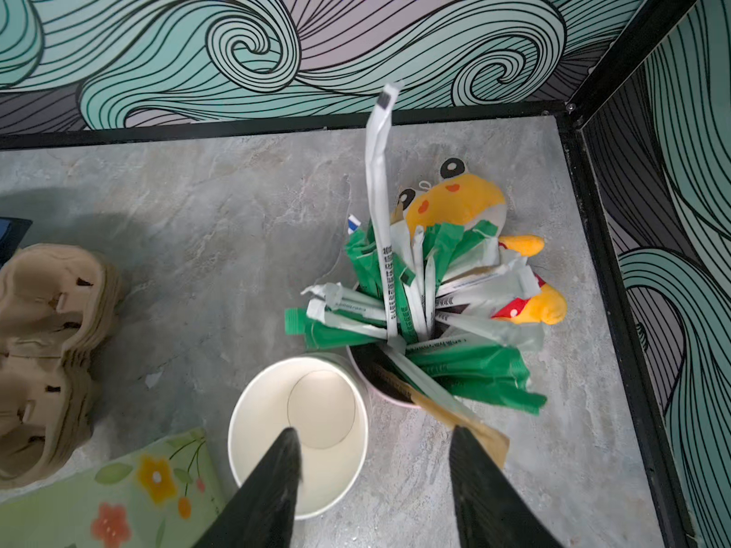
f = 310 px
### What is the range offset of the spot at pixel x=630, y=133 behind the yellow plush toy located at x=458, y=203 in cm? Digits only.
8

### Which of the spot at pixel x=76, y=22 and the spot at pixel x=562, y=95 is the camera farther from?
spot at pixel x=562, y=95

### Say whether the spot at pixel x=586, y=445 is located less than 50 cm from the camera that shot this.
yes

